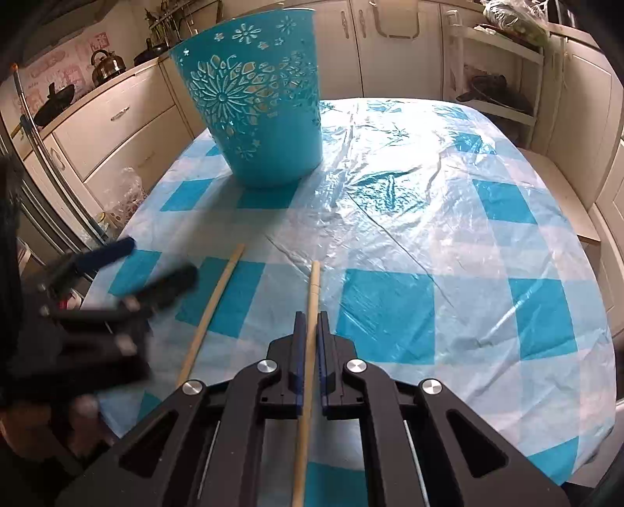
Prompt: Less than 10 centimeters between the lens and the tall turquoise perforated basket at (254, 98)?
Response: No.

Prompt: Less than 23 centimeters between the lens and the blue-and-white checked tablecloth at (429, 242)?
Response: Yes.

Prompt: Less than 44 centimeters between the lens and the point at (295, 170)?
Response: Yes.

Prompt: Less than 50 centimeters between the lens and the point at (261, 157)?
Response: Yes.

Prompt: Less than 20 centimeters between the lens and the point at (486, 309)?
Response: Yes.

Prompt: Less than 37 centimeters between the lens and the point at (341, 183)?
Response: Yes.

